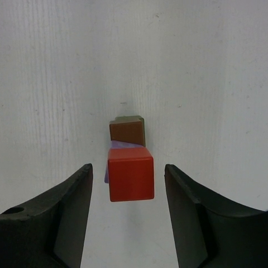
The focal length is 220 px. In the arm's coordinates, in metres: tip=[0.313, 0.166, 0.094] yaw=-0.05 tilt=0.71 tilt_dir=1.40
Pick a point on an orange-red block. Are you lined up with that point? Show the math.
Orange-red block: pixel (130, 178)
Spot straight below the gripper: (130, 164)
Gap right in the picture: about -0.001 m
Gap up in the picture: about -0.007 m
Picture right, in the arm's axes = (cos(yaw), sin(yaw)) = (cos(-0.05), sin(-0.05)) = (0.999, -0.050)
Picture up, in the arm's axes = (-sin(yaw), cos(yaw)) = (0.050, 0.999)
Move = gap right * picture right + gap up * picture up = -0.001 * (0.999, -0.050) + (-0.007) * (0.050, 0.999) = (-0.001, -0.007) m
Target = tip + move = (0.313, 0.166) + (-0.001, -0.007) = (0.312, 0.159) m
Distance to move = sqrt((-0.001)^2 + (-0.007)^2) = 0.007 m
Lined up (within 0.02 m)? 0.007 < 0.02, so yes
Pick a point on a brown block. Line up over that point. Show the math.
Brown block: pixel (128, 132)
Spot straight below the gripper: (130, 164)
Gap right in the picture: about 0.002 m
Gap up in the picture: about 0.013 m
Picture right, in the arm's axes = (cos(yaw), sin(yaw)) = (cos(-0.05), sin(-0.05)) = (0.999, -0.050)
Picture up, in the arm's axes = (-sin(yaw), cos(yaw)) = (0.050, 0.999)
Move = gap right * picture right + gap up * picture up = 0.002 * (0.999, -0.050) + 0.013 * (0.050, 0.999) = (0.003, 0.013) m
Target = tip + move = (0.313, 0.166) + (0.003, 0.013) = (0.316, 0.179) m
Distance to move = sqrt(0.003^2 + 0.013^2) = 0.013 m
Lined up before moving (within 0.02 m)? 0.013 < 0.02, so yes
